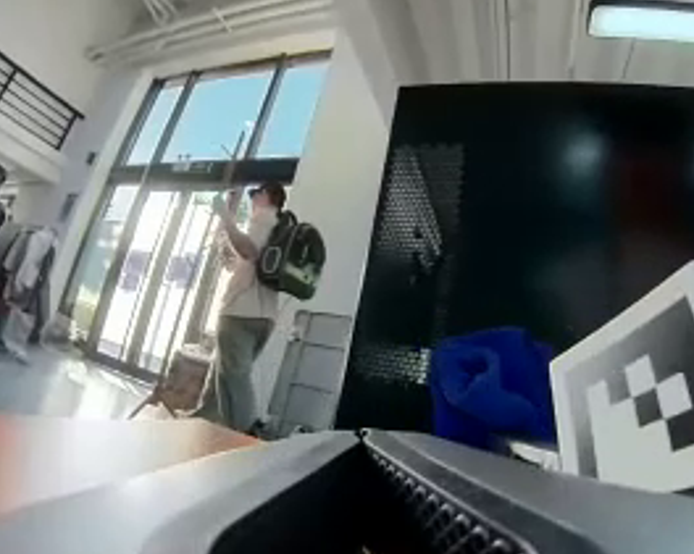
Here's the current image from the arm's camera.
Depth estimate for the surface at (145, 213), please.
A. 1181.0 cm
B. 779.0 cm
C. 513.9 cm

C

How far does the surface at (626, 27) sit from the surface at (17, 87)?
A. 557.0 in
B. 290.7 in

B

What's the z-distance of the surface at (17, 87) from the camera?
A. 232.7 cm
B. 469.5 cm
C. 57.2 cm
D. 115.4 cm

B

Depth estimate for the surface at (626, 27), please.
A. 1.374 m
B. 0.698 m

A

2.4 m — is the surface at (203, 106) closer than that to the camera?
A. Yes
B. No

B

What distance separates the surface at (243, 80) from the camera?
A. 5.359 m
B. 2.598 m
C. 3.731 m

A

